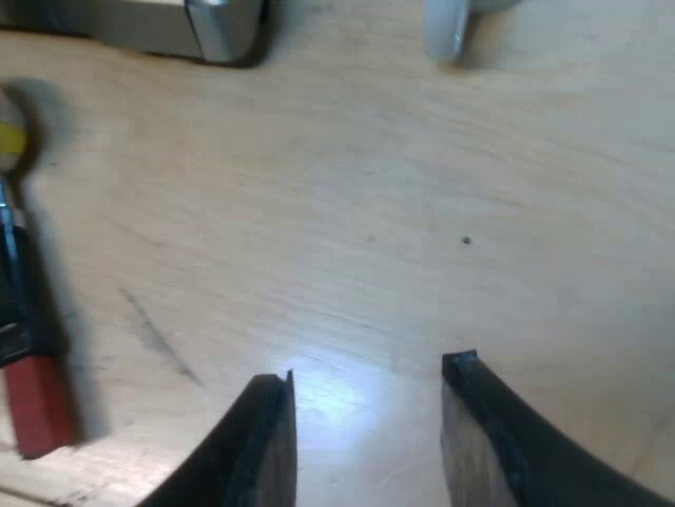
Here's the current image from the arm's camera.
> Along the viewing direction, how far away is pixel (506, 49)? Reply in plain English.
The camera is separated from pixel (506, 49) by 32.4 centimetres.
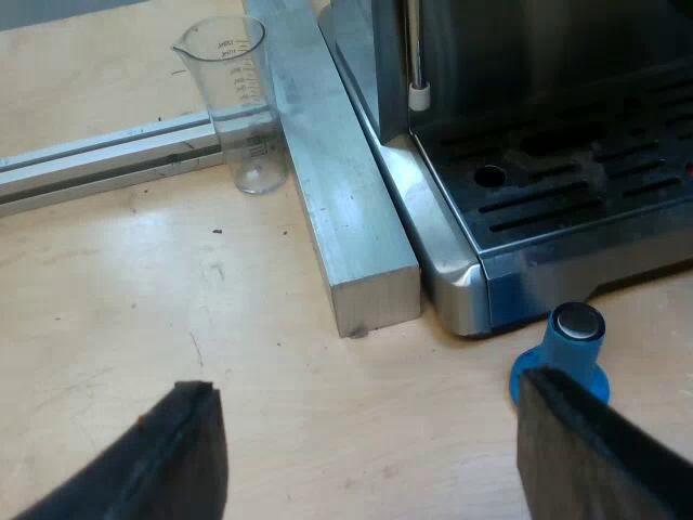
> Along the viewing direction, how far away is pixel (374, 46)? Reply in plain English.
The camera is separated from pixel (374, 46) by 38.2 centimetres.
